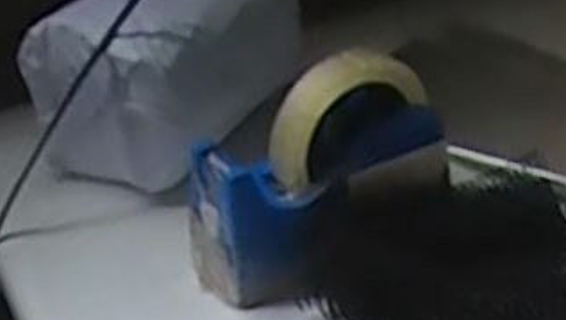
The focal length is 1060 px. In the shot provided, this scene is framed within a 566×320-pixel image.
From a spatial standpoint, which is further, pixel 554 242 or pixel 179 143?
pixel 179 143

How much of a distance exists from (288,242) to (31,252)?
18.0 cm

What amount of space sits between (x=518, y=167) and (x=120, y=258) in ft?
0.850

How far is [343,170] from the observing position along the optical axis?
2.044 ft

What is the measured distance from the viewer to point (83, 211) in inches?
27.65

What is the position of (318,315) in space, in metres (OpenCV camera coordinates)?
(0.020, 0.089, 0.606)

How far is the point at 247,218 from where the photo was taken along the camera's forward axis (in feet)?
1.953

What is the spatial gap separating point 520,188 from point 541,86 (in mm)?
229

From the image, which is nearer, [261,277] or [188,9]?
[261,277]

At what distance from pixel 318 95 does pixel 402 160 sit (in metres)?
0.075

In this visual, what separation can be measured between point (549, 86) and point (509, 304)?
35.6 cm

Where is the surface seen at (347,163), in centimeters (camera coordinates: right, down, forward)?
(3.8, 0.2, 62.4)

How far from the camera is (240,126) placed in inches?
29.26

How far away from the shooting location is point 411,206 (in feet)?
2.038

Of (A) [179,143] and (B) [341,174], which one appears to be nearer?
(B) [341,174]

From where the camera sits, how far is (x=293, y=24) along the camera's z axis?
80.3 centimetres

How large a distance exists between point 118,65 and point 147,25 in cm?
3.1

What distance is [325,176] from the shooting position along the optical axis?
2.030 ft

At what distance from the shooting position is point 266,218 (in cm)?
59.9

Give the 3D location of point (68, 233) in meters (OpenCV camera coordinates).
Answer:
(-0.138, 0.047, 0.689)

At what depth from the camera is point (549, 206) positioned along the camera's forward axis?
65.6 centimetres
